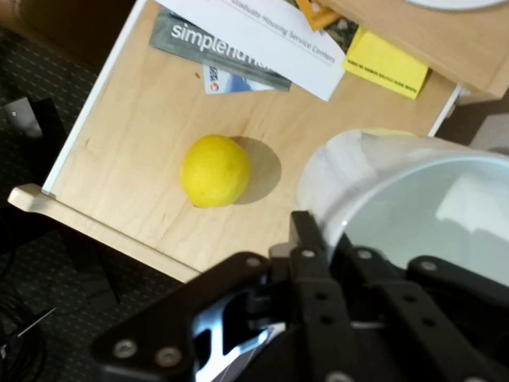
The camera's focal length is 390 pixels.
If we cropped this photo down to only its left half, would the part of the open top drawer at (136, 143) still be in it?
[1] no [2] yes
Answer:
2
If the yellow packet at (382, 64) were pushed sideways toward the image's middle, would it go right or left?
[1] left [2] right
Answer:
1
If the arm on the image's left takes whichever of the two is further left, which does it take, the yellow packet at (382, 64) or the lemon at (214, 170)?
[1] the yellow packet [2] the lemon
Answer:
2
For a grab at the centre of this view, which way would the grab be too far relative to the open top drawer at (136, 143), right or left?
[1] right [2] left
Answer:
1
